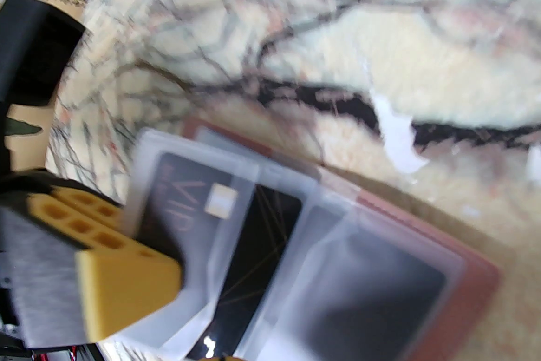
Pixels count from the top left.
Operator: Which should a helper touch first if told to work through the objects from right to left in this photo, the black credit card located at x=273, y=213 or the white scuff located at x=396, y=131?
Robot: The white scuff
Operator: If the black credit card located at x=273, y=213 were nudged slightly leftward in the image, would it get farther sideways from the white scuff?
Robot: Yes
